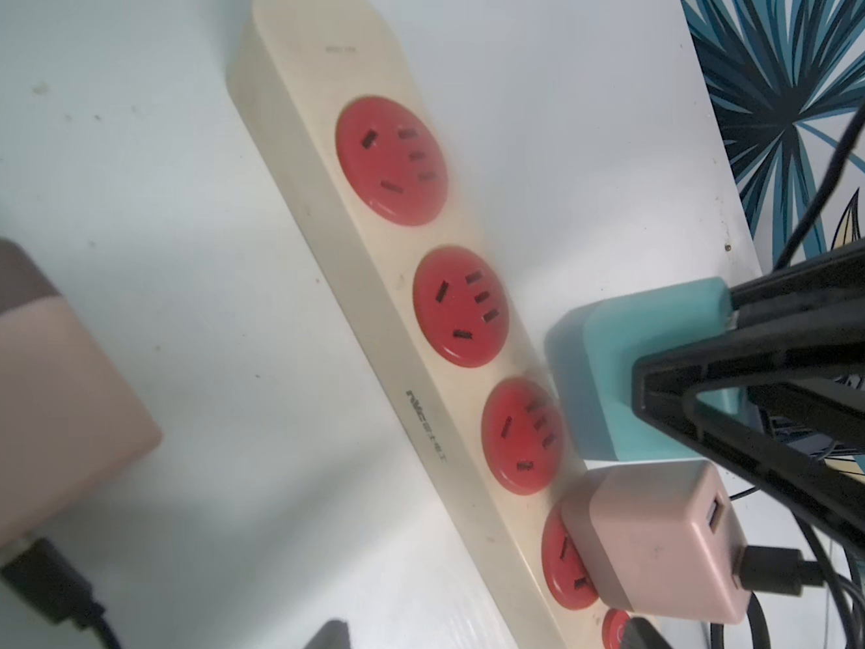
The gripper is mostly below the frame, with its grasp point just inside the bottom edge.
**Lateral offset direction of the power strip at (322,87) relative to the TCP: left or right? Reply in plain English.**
Left, no doubt.

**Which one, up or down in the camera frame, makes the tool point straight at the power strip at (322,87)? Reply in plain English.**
Move the hand up.

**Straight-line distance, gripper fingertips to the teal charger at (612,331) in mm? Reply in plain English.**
roughly 75 millimeters

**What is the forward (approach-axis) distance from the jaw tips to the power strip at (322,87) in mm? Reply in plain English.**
Still 83 millimeters.

